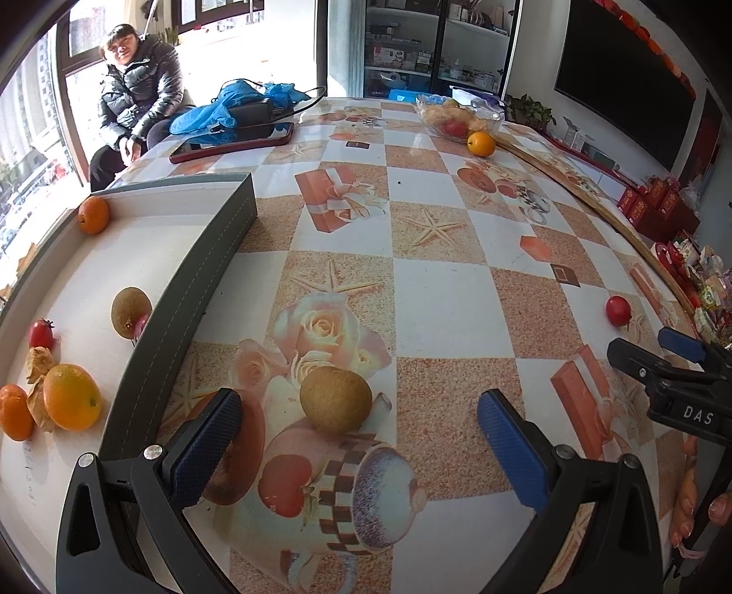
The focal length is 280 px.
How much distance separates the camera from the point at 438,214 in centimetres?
19.9

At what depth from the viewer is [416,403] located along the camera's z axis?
4.55 inches

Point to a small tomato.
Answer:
(40,334)

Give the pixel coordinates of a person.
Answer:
[133,98]

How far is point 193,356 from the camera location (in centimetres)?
12.2

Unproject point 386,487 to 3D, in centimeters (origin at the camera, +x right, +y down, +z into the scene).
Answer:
(1.0, 6.8, 9.4)

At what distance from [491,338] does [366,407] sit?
0.257 ft

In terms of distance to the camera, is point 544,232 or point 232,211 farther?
point 544,232

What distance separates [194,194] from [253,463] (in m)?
0.188

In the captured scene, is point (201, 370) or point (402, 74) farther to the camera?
point (402, 74)

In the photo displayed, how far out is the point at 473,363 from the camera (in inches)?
5.03

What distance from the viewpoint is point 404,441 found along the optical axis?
106 millimetres

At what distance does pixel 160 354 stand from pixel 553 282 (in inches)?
9.43

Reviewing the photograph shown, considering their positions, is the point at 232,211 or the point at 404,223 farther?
the point at 404,223

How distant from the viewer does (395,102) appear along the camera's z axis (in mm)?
444

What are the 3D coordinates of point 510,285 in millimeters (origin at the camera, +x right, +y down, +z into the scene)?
(96, -17, 160)

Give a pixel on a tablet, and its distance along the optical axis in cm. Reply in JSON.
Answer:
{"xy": [231, 143], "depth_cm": 26.5}

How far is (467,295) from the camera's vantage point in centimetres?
15.2

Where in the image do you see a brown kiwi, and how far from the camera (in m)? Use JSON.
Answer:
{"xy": [335, 399], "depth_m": 0.095}

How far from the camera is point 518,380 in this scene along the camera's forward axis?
122 millimetres

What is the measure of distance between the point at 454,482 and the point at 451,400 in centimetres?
3.7
